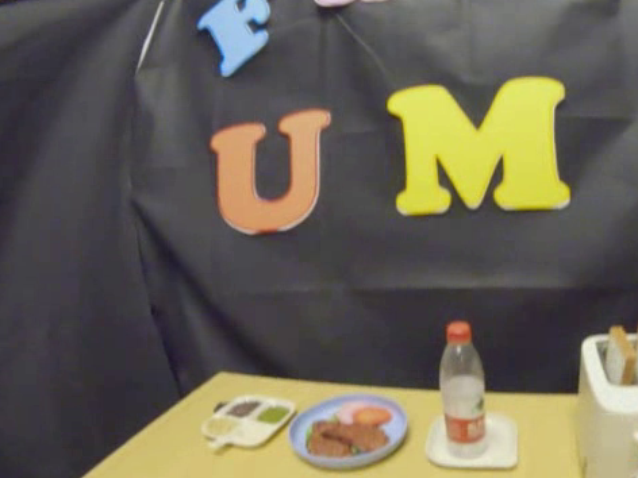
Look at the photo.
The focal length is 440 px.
How far is the small divided tray seen at (249, 421) from where the picture was taken? (Unit: m) 0.717m.
How far off is the white coaster seen at (499, 451) from whoever took this picture? (Unit: m) 0.490m.
Checking: how far is the white toaster seen at (634, 424) from my camera right now? (Unit: m) 0.317m.
When you look at this photo, can you tell me which of the two, the surface at (183, 66) or the bottle seen at (461, 388), is positioned farther away from the camera that took it? The surface at (183, 66).
